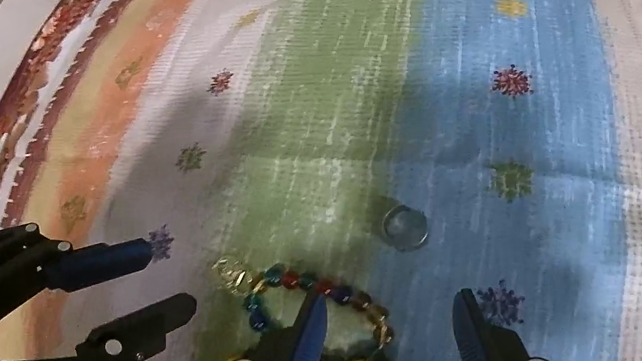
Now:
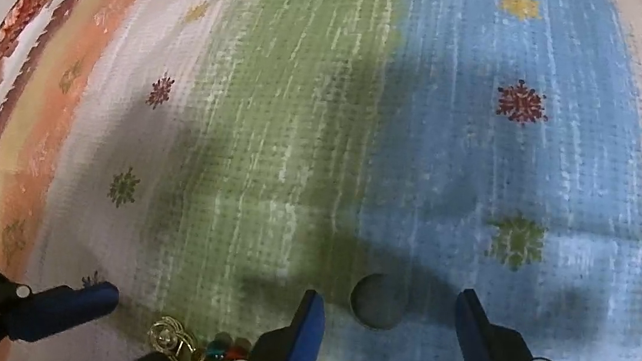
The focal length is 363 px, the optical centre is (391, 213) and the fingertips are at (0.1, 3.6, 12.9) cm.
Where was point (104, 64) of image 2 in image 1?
[163, 62]
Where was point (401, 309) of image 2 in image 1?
[422, 234]
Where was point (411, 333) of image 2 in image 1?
[431, 253]
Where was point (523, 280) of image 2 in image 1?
[517, 210]
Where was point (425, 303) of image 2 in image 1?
[441, 230]
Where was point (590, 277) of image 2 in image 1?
[571, 207]
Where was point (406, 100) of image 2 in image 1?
[423, 83]
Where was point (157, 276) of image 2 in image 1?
[221, 223]
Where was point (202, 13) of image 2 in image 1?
[253, 20]
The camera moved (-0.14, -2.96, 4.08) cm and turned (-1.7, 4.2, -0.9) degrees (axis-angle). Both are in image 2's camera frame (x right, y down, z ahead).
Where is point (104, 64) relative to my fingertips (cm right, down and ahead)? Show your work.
Match in image 1: (163, 62)
Lens distortion: too large to triangulate
Depth ≈ 18.4 cm
Right of the camera ≈ -20.9 cm
Down from the camera ≈ -10.9 cm
From the fingertips = (right, down, depth) - fingertips = (-20.9, -10.9, 18.4) - (0.1, 3.6, 12.9) = (-21.0, -14.5, 5.5) cm
Would closing now pinch that exact spot? no
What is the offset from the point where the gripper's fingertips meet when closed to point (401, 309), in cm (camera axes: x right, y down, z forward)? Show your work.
Match in image 1: (422, 234)
Lens distortion: small
Corrected for the turn = (422, 234) rotated by (1.7, -4.2, 0.9) degrees = (395, 223)
Disparity in y = 223 - 309 = -86 px
Pixels from centre = 223 - 213 = 10 px
Depth = (focal length × move down - pixels from centre × move ahead) / disparity = (363 × (-2.96) - 10 × 4.08) / (-86) = (-1074.48 - 40.8) / (-86) = -1115.28 / (-86) = 13.0 cm
Right of the camera = (x - centre x) × depth / focal length = (401 - 391) × 13.0 / 363 = 0.4 cm
Down from the camera = (y - centre y) × depth / focal length = (309 - 213) × 13.0 / 363 = 3.4 cm
From the fingertips = (right, down, depth) - fingertips = (0.4, 3.4, 13.0) - (0.1, 3.6, 12.9) = (0.3, -0.2, 0.1) cm
Would closing now pinch that exact spot? yes
